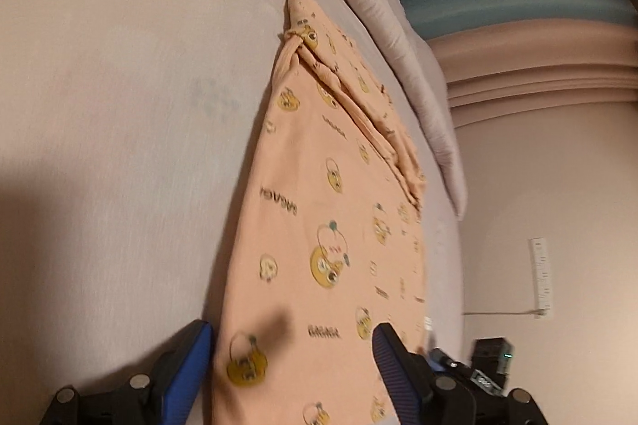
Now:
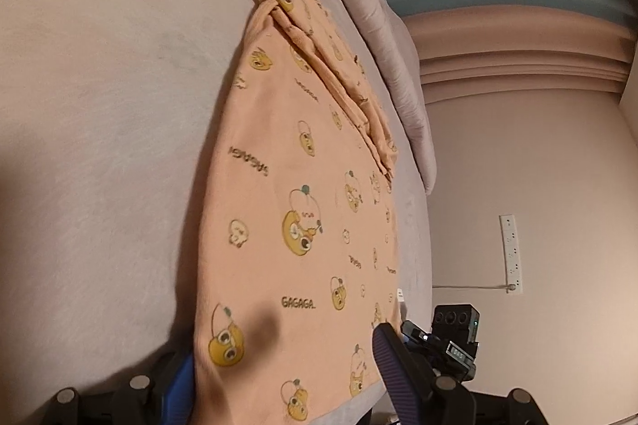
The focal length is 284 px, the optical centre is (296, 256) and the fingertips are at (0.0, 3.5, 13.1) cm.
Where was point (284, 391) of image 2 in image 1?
[306, 412]
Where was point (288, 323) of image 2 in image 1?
[313, 350]
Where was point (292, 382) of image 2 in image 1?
[314, 405]
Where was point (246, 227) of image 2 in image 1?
[275, 263]
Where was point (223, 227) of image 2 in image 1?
[253, 263]
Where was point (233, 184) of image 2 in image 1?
[263, 224]
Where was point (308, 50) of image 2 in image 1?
[335, 86]
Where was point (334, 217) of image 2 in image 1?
[361, 250]
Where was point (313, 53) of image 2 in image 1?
[339, 89]
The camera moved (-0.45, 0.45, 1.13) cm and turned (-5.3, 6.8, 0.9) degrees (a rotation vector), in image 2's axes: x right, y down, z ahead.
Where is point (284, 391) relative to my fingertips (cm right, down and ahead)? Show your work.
Same point in image 1: (306, 412)
Lens distortion: too large to triangulate
Depth ≈ 13.8 cm
Right of the camera ≈ -0.6 cm
Down from the camera ≈ 7.1 cm
Offset = (right, down, depth) - fingertips = (-0.6, 7.1, 13.8) - (0.0, 3.5, 13.1) = (-0.6, 3.6, 0.7) cm
Between the fingers? no
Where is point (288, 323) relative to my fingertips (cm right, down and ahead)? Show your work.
Same point in image 1: (313, 350)
Lens distortion: small
Corrected for the turn = (313, 350) rotated by (5.3, -6.8, -0.9) degrees = (280, 322)
Disparity in x = 280 - 288 = -8 px, too small to triangulate
Depth ≈ 15.0 cm
Right of the camera = (x - centre x) × depth / focal length = (288 - 296) × 15.0 / 284 = -0.4 cm
Down from the camera = (y - centre y) × depth / focal length = (323 - 256) × 15.0 / 284 = 3.5 cm
Offset = (right, down, depth) - fingertips = (-0.4, 3.5, 15.0) - (0.0, 3.5, 13.1) = (-0.4, 0.0, 1.9) cm
Between the fingers? no
